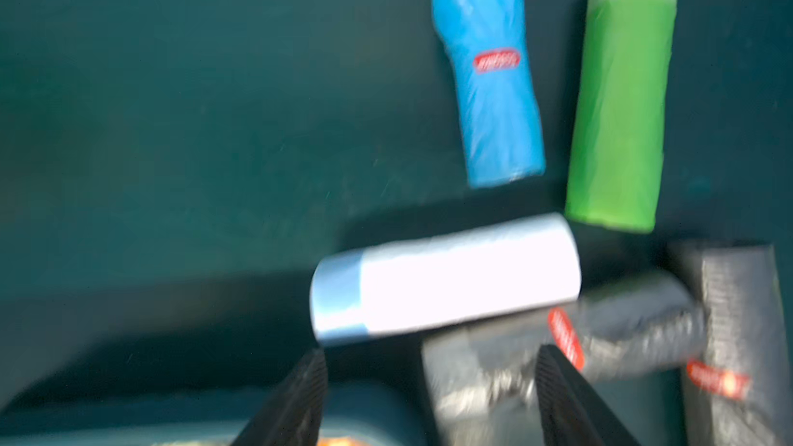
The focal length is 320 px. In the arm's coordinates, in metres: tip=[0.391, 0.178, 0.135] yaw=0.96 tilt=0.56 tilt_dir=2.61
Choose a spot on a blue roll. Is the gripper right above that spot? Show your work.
Blue roll: pixel (479, 17)
Where the gripper would land: (431, 304)
Error right in the picture ~ 0.027 m
Error up in the picture ~ 0.148 m
Picture right, in the arm's axes = (cos(yaw), sin(yaw)) = (cos(0.96), sin(0.96)) = (0.574, 0.819)
Picture up, in the arm's axes = (-sin(yaw), cos(yaw)) = (-0.819, 0.574)
Move = error right * picture right + error up * picture up = 0.027 * (0.574, 0.819) + 0.148 * (-0.819, 0.574) = (-0.106, 0.107) m
Goal = tip + move = (0.391, 0.178) + (-0.106, 0.107) = (0.285, 0.285) m
Length of the move = sqrt((-0.106)**2 + 0.107**2) = 0.151 m
Lined up (within 0.02 m)? 0.151 >= 0.02, so no
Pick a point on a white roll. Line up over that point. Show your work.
White roll: pixel (402, 286)
Where the gripper would land: (431, 304)
Error right in the picture ~ -0.016 m
Error up in the picture ~ 0.009 m
Picture right, in the arm's axes = (cos(yaw), sin(yaw)) = (cos(0.96), sin(0.96)) = (0.574, 0.819)
Picture up, in the arm's axes = (-sin(yaw), cos(yaw)) = (-0.819, 0.574)
Move = error right * picture right + error up * picture up = -0.016 * (0.574, 0.819) + 0.009 * (-0.819, 0.574) = (-0.017, -0.008) m
Goal = tip + move = (0.391, 0.178) + (-0.017, -0.008) = (0.374, 0.170) m
Length of the move = sqrt((-0.017)**2 + (-0.008)**2) = 0.019 m
Lined up already (within 0.02 m)? 0.019 < 0.02, so yes
